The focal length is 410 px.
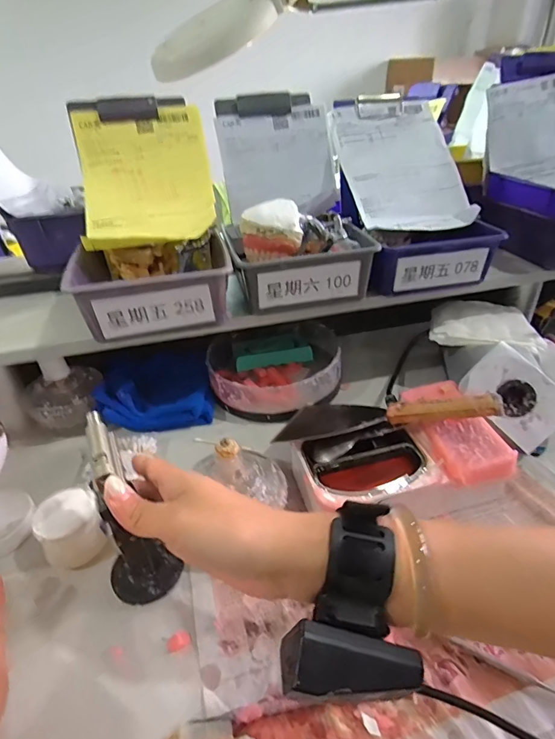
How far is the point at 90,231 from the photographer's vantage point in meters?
0.466

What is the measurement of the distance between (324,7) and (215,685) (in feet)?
3.053

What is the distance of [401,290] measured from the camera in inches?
19.40

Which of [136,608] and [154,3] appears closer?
[136,608]

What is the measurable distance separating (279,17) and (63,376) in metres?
0.666

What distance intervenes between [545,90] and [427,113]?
203mm

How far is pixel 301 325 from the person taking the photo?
63.8 centimetres

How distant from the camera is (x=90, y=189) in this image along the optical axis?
1.624ft

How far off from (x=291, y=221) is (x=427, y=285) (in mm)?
183

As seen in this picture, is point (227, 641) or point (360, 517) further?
point (227, 641)

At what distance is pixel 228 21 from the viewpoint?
649 millimetres

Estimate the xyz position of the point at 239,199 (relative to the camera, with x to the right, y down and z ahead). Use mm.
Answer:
(-51, -228, 555)

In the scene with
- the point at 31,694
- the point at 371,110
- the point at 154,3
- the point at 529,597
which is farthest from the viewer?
the point at 154,3

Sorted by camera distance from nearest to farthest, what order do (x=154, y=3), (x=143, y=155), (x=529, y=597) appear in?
1. (x=529, y=597)
2. (x=143, y=155)
3. (x=154, y=3)

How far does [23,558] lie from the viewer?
15.03 inches

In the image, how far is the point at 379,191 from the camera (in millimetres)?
545

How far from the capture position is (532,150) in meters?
0.682

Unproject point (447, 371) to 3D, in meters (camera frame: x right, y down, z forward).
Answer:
(0.245, 0.002, 0.596)

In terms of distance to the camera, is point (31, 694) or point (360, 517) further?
point (31, 694)

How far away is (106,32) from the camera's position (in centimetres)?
87.3

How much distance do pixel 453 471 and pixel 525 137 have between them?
610 mm

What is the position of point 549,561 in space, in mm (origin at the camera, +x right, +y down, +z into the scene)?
(145, 102, 221)
